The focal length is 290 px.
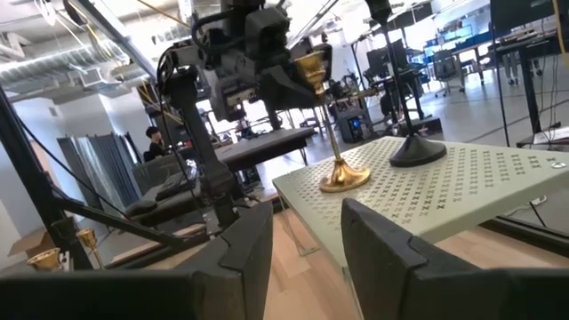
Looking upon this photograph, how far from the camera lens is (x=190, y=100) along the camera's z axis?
686 mm

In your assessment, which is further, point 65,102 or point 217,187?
point 65,102

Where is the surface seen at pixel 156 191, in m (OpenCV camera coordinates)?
(-0.532, 0.126, 1.214)

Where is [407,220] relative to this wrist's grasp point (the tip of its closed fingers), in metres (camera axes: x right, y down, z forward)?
(0.093, 0.030, 0.126)

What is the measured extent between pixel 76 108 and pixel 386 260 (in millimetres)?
6077

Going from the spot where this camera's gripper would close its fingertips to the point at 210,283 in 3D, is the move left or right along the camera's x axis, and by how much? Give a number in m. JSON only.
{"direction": "left", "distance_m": 0.020}

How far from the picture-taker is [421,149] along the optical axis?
35.0 cm

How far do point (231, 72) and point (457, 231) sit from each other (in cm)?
35.5

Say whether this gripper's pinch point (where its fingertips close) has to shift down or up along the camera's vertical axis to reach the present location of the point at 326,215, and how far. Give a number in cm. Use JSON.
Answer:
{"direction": "down", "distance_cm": 3.7}

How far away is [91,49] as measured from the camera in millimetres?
3745

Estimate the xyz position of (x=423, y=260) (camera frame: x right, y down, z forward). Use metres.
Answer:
(0.031, 0.022, 0.063)

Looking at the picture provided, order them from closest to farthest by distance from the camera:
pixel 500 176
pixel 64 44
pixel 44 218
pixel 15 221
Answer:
pixel 500 176 → pixel 44 218 → pixel 64 44 → pixel 15 221

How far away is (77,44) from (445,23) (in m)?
5.227

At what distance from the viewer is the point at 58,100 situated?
4.793m

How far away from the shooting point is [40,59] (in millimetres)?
3607

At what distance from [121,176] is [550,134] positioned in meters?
5.944

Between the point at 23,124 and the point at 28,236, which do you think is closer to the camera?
the point at 23,124

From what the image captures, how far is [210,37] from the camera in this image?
1.412ft

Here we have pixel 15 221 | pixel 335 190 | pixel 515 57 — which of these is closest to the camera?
pixel 335 190

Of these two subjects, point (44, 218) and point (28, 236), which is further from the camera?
point (28, 236)

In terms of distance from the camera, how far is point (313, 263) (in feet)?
1.612

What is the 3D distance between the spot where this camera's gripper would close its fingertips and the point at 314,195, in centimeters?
25.7

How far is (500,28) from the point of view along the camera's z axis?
7.410 feet

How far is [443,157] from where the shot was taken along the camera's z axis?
340 millimetres

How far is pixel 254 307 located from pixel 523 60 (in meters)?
3.105

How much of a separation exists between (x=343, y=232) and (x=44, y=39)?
4866 mm

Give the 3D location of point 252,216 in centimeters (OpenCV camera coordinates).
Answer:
(-0.9, 1.7, 8.7)
